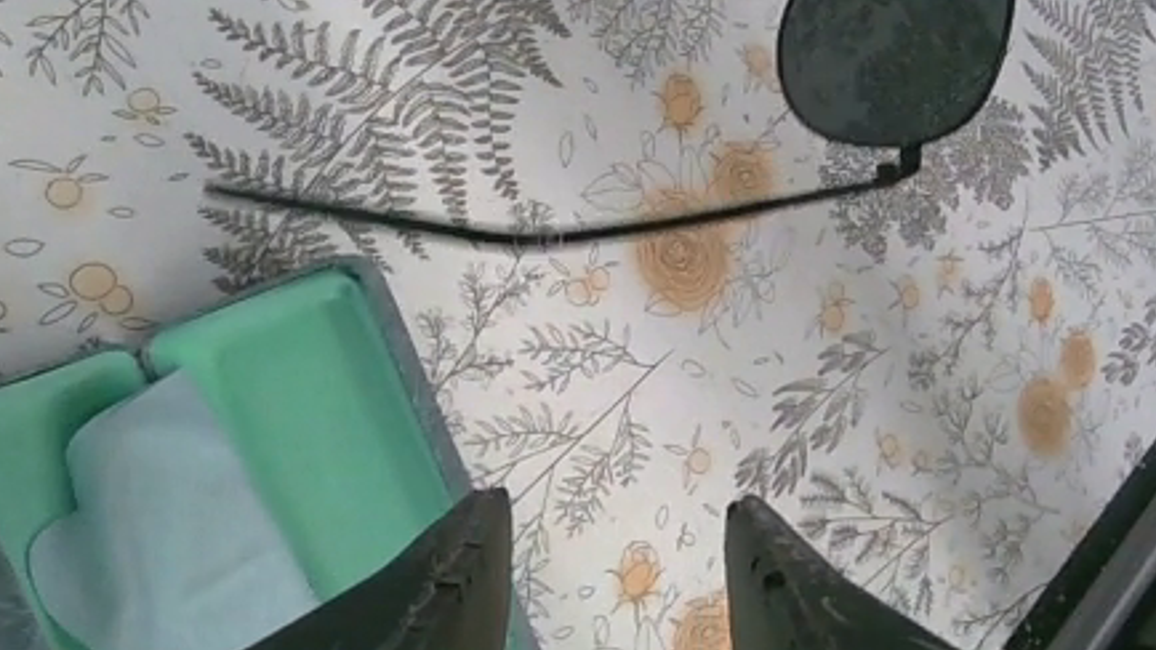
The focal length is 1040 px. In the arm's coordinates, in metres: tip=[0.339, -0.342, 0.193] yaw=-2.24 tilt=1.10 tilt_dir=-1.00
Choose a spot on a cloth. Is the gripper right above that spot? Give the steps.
Cloth: at (171, 571)
Going straight down, the gripper lands at: (291, 513)
Error right in the image ≈ -0.030 m
Error up in the image ≈ -0.015 m
Image right, in the arm's axes = (cos(yaw), sin(yaw)) = (cos(-2.24), sin(-2.24)) = (-0.620, -0.784)
Image up, in the arm's axes = (-sin(yaw), cos(yaw)) = (0.784, -0.620)
Move = error right * image right + error up * image up = -0.030 * (-0.620, -0.784) + (-0.015) * (0.784, -0.620) = (0.007, 0.033) m
Goal = tip + move = (0.339, -0.342) + (0.007, 0.033) = (0.346, -0.309) m
Distance to move = sqrt(0.007^2 + 0.033^2) = 0.034 m
Lined up (within 0.02 m)? 0.034 >= 0.02, so no
